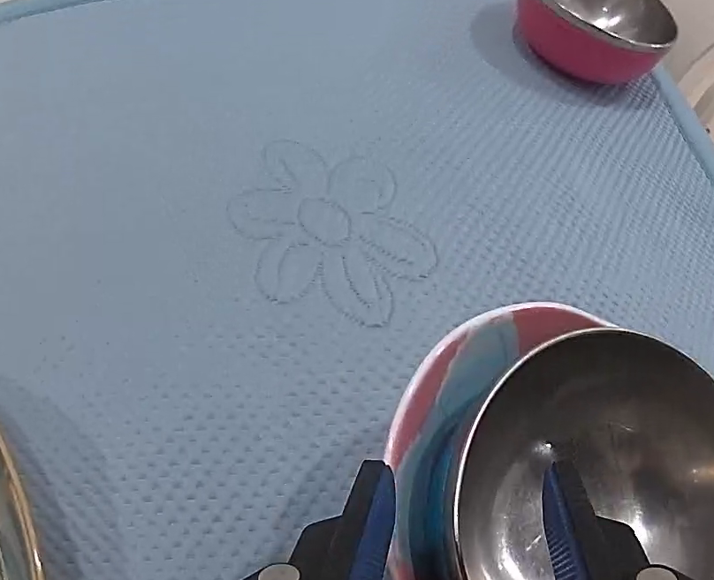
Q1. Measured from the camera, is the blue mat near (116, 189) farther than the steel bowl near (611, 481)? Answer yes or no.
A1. yes

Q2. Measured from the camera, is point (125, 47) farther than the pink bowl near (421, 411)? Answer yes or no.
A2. yes

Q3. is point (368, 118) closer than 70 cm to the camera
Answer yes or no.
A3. yes

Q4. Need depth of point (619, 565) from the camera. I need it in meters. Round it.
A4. Approximately 0.07 m.

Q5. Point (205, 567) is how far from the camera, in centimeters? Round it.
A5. That's 17 cm.

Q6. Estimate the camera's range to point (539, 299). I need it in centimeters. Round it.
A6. Its depth is about 24 cm.

